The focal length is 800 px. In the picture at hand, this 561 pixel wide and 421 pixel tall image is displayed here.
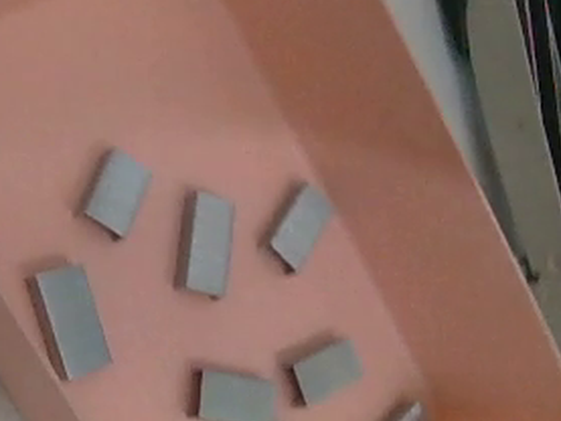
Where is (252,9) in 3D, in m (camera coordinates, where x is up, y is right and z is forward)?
(0.056, -0.009, 0.233)

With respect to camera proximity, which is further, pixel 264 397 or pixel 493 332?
pixel 493 332

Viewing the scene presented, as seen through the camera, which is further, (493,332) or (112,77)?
(493,332)

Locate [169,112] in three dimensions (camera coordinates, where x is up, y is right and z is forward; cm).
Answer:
(2.6, -3.0, 21.5)

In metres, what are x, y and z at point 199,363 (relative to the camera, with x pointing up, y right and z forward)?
(-0.039, -0.021, 0.202)

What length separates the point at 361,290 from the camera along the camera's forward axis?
0.25 meters

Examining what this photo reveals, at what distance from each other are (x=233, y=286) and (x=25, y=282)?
0.06 m

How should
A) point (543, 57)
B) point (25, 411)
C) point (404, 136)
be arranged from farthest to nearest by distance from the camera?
point (543, 57) > point (404, 136) > point (25, 411)

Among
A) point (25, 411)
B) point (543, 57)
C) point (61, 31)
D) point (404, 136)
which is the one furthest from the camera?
point (543, 57)

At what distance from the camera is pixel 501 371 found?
0.24m

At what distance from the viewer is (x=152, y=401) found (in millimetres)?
191

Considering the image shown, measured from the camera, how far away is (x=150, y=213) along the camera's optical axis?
0.20 meters

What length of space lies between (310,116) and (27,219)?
0.09 metres

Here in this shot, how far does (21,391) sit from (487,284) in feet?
0.43

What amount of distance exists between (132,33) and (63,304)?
7.8 cm

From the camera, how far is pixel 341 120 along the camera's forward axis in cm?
23.4

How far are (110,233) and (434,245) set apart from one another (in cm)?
9.3

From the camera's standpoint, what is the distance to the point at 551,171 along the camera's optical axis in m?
0.28

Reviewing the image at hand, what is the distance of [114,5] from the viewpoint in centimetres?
21.1

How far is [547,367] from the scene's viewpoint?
22.9 cm

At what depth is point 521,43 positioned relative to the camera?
293mm

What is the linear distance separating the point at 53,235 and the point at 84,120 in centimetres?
3.1
